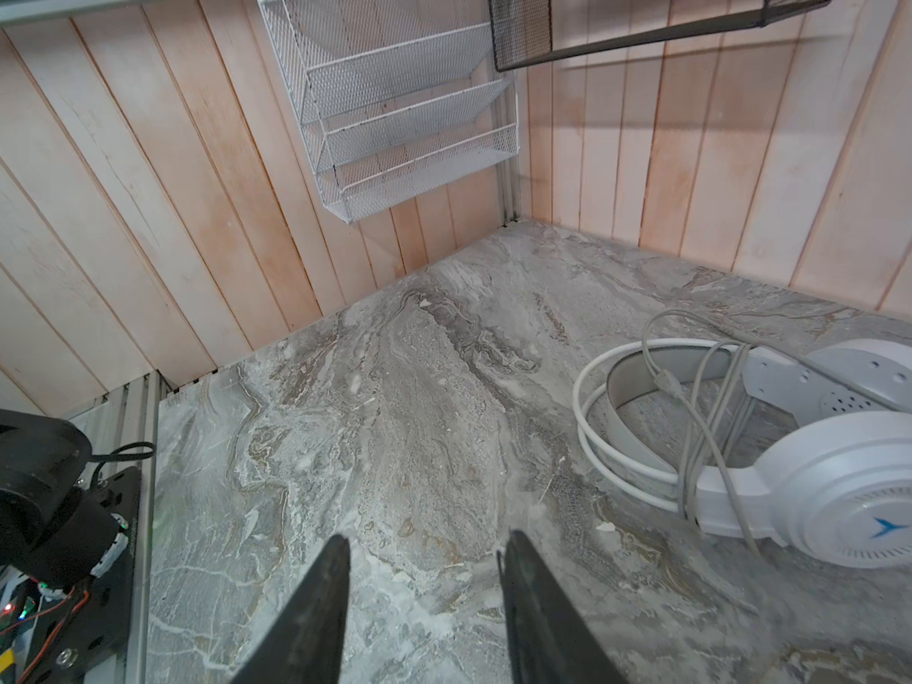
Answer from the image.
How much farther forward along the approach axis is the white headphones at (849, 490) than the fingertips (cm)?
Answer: 8 cm
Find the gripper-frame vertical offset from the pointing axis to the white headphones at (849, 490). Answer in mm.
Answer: 70 mm down
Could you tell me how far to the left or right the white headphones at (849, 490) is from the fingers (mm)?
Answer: 222 mm to the right
